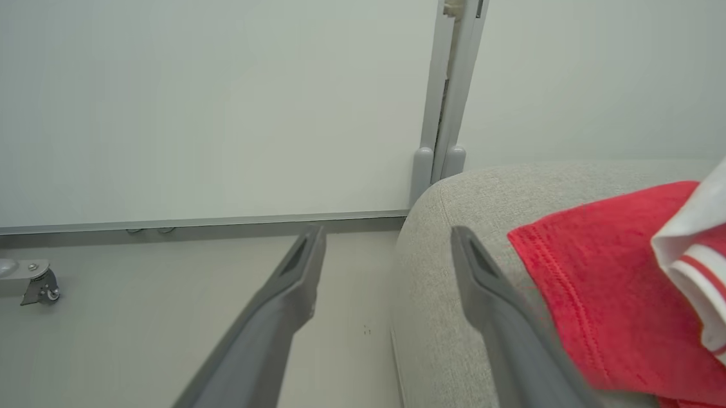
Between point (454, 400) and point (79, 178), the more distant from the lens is point (79, 178).
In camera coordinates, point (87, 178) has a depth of 60.4 cm.
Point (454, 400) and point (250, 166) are 53.6 cm apart.
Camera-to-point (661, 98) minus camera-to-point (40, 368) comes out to 10.1 cm.
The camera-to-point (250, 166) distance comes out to 62.3 cm.
